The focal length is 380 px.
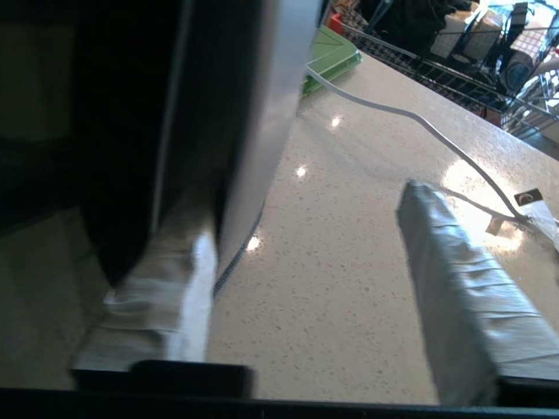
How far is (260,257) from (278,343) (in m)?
0.07

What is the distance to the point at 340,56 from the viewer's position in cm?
54.2

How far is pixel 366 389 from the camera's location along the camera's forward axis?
26.3cm

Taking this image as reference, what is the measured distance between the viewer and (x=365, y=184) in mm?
408

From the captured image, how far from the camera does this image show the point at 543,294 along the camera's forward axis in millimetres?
383

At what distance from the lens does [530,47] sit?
892mm

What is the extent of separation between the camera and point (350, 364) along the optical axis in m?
0.27

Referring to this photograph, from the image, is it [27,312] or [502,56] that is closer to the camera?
[27,312]

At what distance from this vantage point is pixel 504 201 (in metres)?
0.46

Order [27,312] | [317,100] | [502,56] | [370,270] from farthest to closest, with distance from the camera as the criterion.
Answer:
[502,56]
[317,100]
[370,270]
[27,312]

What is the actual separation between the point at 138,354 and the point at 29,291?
19.9cm

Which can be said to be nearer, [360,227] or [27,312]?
[27,312]

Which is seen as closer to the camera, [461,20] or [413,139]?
[413,139]

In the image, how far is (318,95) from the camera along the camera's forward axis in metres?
0.49

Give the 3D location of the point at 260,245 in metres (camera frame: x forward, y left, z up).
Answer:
(0.315, 0.016, -0.030)

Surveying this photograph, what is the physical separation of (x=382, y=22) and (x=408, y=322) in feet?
3.02

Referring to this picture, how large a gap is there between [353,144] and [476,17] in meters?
0.77

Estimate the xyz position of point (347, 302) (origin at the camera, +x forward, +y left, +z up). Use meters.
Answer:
(0.306, -0.055, -0.076)

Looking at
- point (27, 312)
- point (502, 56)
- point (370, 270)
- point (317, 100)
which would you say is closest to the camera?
point (27, 312)

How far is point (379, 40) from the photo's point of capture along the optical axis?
3.356 ft

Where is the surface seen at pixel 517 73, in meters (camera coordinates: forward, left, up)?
(0.906, -0.577, 0.330)

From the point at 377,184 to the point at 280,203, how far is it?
12.5 cm

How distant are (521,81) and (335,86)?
690 mm
